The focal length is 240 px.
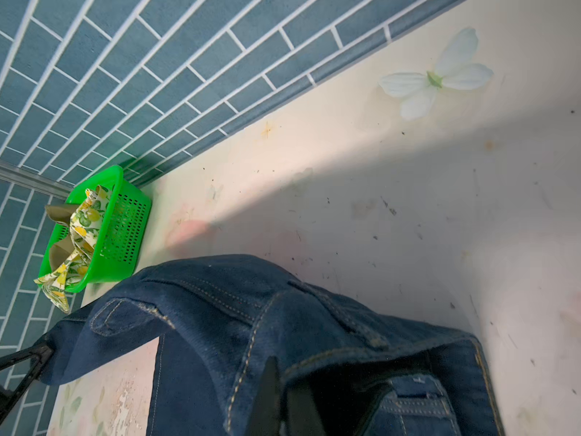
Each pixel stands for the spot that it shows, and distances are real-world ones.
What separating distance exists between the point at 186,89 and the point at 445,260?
1.521 ft

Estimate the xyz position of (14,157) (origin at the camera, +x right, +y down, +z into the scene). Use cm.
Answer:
(-69.7, -14.3, 58.1)

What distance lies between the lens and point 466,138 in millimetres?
268

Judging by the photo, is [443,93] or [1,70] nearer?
[443,93]

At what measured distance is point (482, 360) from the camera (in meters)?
0.203

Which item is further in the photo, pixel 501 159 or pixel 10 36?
pixel 10 36

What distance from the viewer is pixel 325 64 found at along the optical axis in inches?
15.99

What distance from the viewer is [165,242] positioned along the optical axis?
517mm

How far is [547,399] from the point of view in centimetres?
18.1

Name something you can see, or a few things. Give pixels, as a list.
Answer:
- denim skirt (227,325)

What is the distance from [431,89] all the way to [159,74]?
0.412m

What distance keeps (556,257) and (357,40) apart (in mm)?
343

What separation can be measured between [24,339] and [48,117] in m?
0.540

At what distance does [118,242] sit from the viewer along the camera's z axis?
511 millimetres

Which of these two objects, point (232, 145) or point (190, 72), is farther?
point (232, 145)

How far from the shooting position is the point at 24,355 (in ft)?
0.854

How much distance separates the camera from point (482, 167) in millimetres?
251

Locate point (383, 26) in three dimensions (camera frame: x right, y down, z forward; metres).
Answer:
(0.130, -0.252, 0.361)
